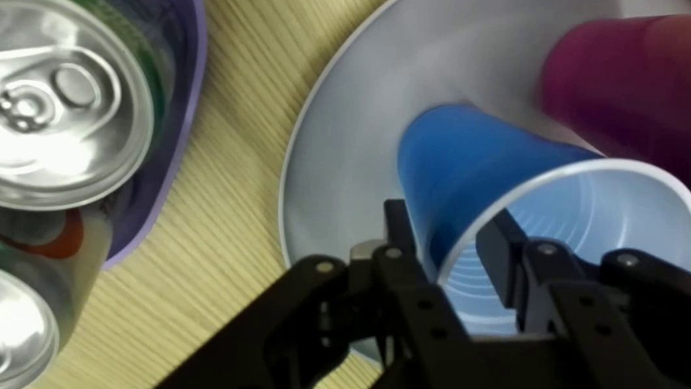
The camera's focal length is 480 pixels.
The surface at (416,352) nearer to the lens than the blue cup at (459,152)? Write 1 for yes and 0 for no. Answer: 1
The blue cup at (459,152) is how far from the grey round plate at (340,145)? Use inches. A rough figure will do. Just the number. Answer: 3
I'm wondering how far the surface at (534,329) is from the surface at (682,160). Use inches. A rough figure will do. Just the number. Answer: 4
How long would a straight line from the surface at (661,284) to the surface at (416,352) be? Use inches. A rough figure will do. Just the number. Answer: 3
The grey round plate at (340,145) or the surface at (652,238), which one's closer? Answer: surface at (652,238)
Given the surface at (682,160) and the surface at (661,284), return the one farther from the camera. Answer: surface at (682,160)
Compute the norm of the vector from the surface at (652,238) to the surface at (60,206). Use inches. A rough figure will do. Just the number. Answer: 8
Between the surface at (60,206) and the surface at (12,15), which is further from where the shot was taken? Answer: surface at (60,206)
